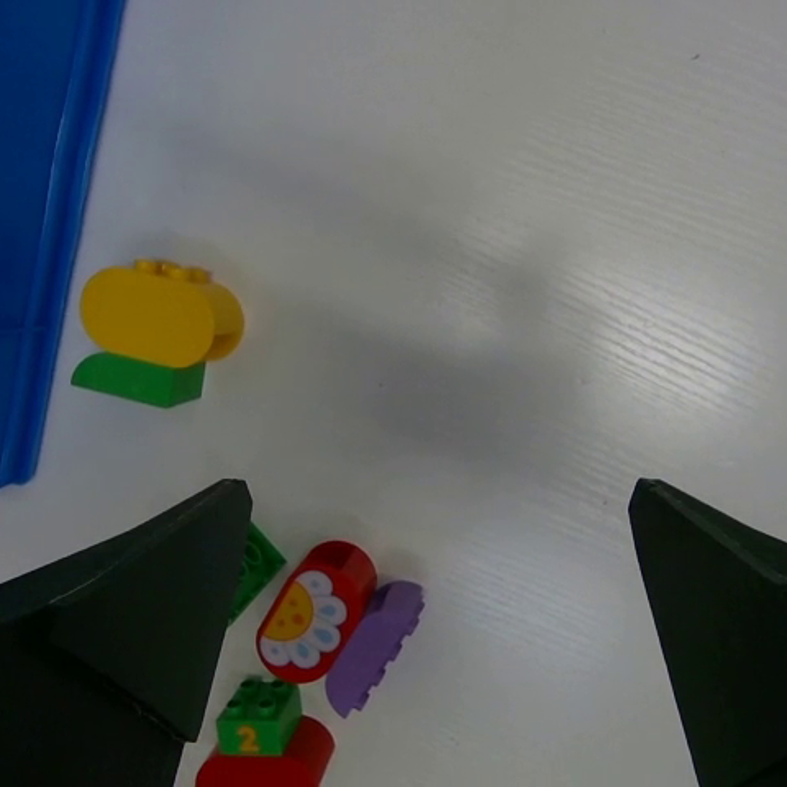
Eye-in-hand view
Please, the length of the purple oval brick seen at (392, 615)? Roughly is fine.
My estimate is 7 centimetres.

Could you tell me how far apart the blue tray seen at (9, 72) and the purple oval brick seen at (392, 615) really are? Roughly is fine.
Best guess: 27 centimetres.

width of the purple oval brick seen at (392, 615)? Roughly is fine.
I'd estimate 2 centimetres.

depth from camera for the blue tray seen at (9, 72)
Roughly is fine.
Roughly 24 centimetres from the viewpoint.

